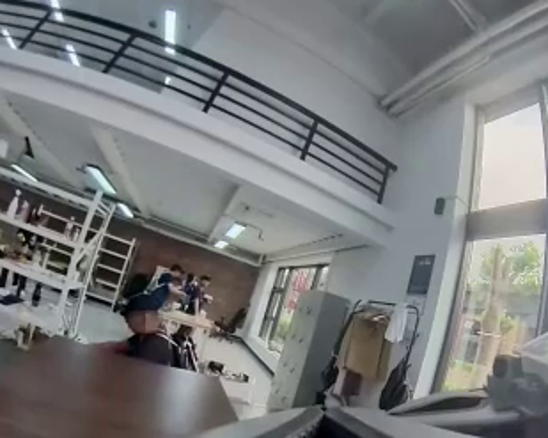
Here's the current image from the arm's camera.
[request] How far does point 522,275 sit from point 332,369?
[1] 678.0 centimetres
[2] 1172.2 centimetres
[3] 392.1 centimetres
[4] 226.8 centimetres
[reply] 4
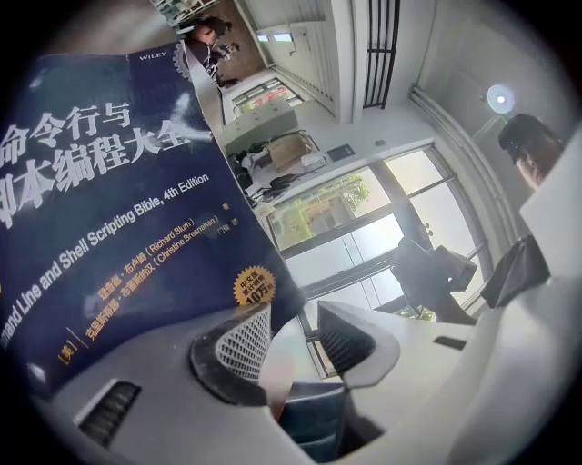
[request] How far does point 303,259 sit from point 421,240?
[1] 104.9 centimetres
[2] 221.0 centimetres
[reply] 2
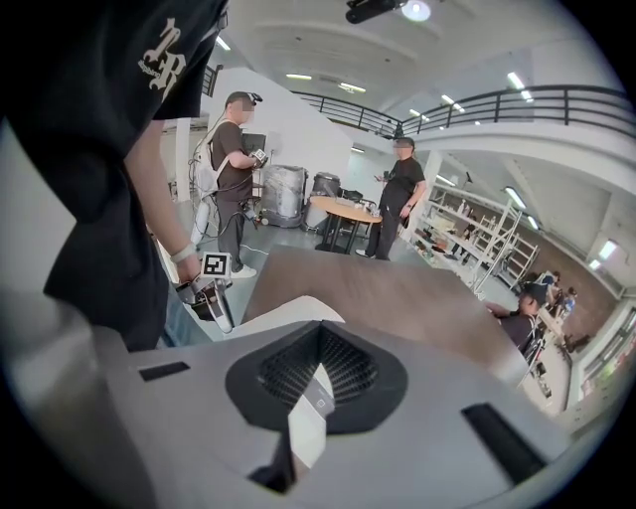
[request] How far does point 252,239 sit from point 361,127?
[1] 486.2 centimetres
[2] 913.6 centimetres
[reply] 1
